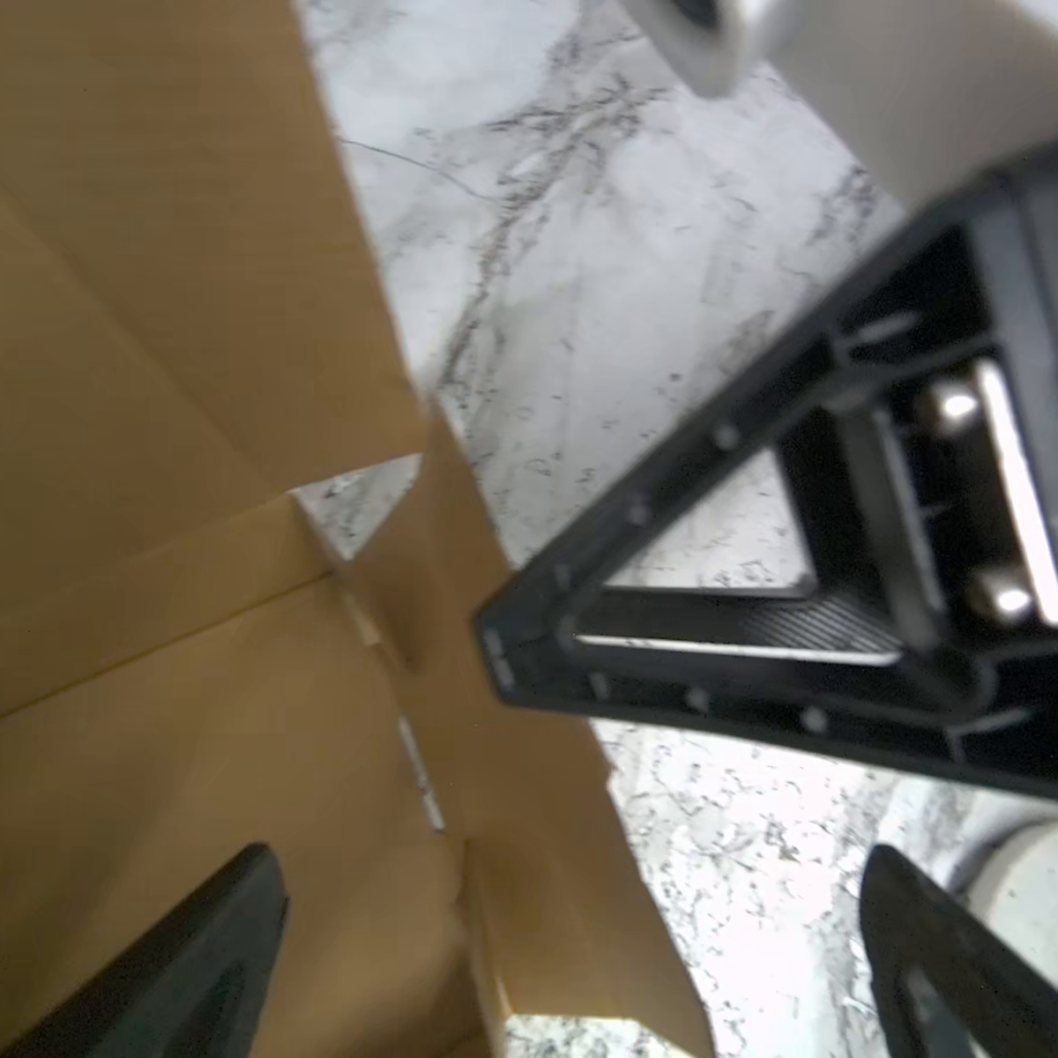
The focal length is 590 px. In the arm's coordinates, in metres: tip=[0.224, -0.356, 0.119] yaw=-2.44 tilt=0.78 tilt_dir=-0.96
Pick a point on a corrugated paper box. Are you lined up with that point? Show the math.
Corrugated paper box: at (48, 674)
Where the gripper would land if lowered vertically: (528, 812)
Offset right in the image ≈ -0.151 m
Offset up in the image ≈ 0.041 m
Image right, in the arm's axes = (cos(yaw), sin(yaw)) = (cos(-2.44), sin(-2.44)) = (-0.764, -0.645)
Image up, in the arm's axes = (-sin(yaw), cos(yaw)) = (0.645, -0.764)
Move = offset right × image right + offset up × image up = -0.151 × (-0.764, -0.645) + 0.041 × (0.645, -0.764) = (0.142, 0.066) m
New position = tip + move = (0.224, -0.356) + (0.142, 0.066) = (0.366, -0.290) m
Distance to move = √(0.142² + 0.066²) = 0.157 m
Lined up (within 0.02 m)? 0.157 ≥ 0.02, so no
